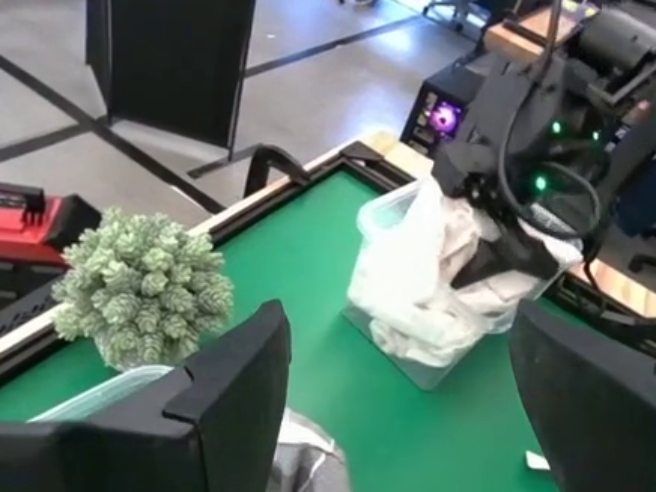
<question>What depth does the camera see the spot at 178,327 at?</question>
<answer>0.40 meters</answer>
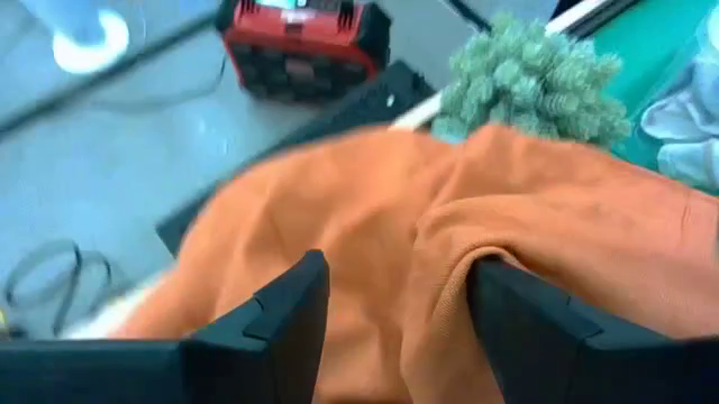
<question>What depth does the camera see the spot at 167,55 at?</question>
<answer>1.52 meters</answer>
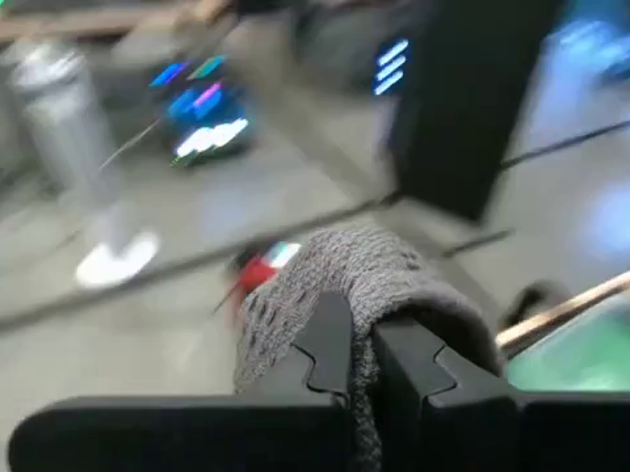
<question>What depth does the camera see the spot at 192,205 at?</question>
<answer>2.37 meters</answer>
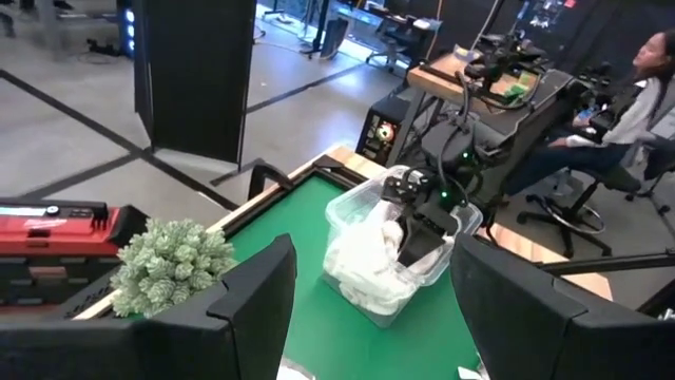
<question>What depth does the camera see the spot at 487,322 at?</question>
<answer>0.08 meters</answer>
